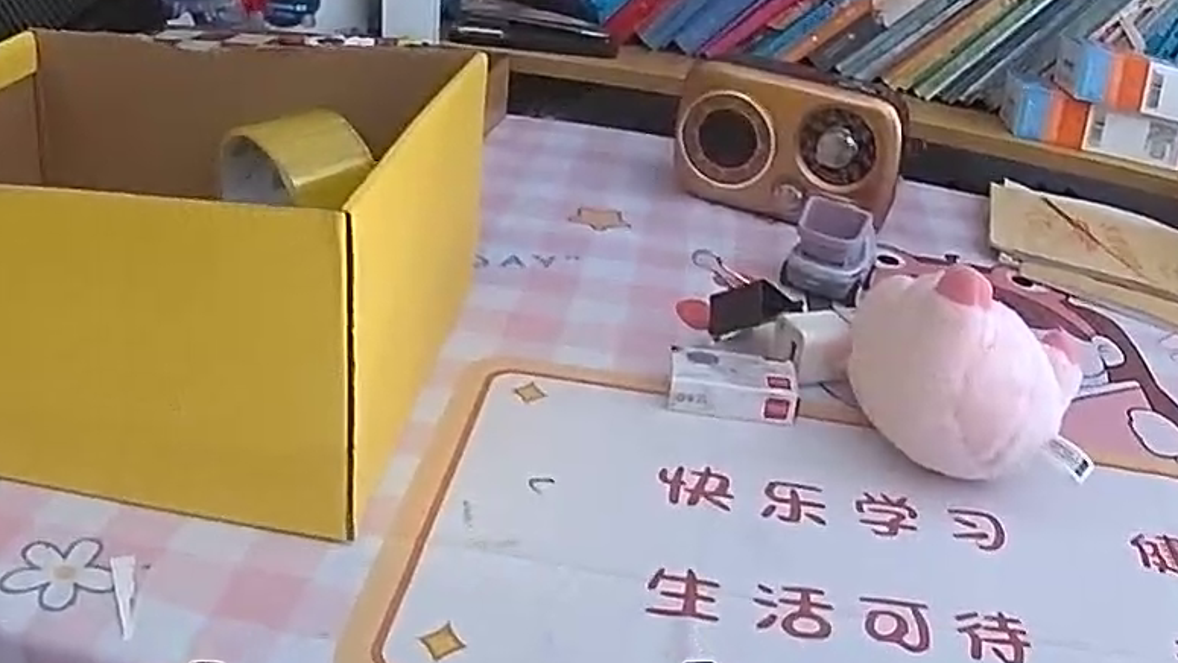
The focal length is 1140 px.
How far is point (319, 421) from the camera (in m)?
0.353
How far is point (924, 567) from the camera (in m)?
0.376
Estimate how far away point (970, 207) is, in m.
0.705
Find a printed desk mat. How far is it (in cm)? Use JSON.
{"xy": [944, 592], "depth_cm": 36.4}
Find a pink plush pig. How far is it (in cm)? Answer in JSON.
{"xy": [952, 379], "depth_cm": 38.2}
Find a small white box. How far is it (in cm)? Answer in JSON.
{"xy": [734, 379], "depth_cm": 45.4}
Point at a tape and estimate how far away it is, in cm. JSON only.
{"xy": [298, 161], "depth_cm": 46.2}
